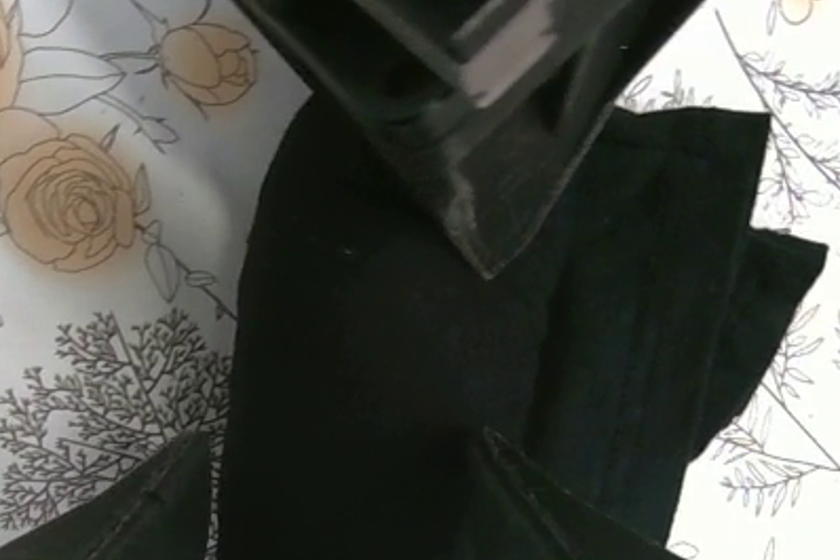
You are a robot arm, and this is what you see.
tool tip to the underwear at (x=345, y=440), distance please
Answer in a sentence.
The gap between the jaw tips and the underwear at (x=345, y=440) is about 11 mm.
